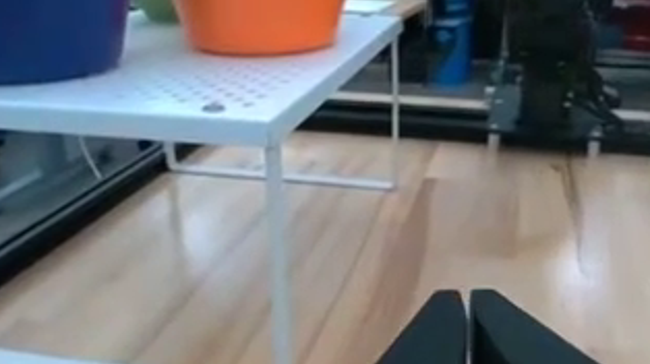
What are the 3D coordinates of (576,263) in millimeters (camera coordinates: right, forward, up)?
(187, 476, -61)

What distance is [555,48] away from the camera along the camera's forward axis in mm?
681

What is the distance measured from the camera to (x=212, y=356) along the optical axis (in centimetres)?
39.3

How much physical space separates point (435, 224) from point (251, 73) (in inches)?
9.21

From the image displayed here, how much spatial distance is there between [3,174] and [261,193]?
273.3cm

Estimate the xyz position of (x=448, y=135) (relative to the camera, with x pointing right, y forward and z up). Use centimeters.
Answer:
(14.1, 75.3, 5.2)

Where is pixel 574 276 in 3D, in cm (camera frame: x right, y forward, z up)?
(17.9, 46.0, -6.7)

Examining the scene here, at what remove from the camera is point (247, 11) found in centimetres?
40.1

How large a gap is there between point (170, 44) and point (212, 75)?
0.099 metres

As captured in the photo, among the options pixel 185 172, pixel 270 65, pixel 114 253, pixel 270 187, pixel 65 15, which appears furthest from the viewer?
pixel 185 172

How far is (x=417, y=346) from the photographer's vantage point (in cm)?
8.2

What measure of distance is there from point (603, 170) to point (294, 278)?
1.185 feet

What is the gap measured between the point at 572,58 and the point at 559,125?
72 mm

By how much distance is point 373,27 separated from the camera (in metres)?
0.517

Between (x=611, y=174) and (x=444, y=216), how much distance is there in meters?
0.204

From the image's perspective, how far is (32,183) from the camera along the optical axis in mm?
2886

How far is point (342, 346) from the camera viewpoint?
39.7 cm

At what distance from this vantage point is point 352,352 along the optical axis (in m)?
0.390

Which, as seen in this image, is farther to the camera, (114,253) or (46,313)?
(114,253)

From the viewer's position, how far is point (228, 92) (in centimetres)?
33.6

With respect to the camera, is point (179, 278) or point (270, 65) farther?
point (179, 278)

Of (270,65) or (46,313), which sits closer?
(270,65)

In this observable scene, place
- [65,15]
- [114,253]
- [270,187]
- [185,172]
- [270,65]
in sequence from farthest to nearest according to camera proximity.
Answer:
[185,172], [114,253], [270,65], [65,15], [270,187]
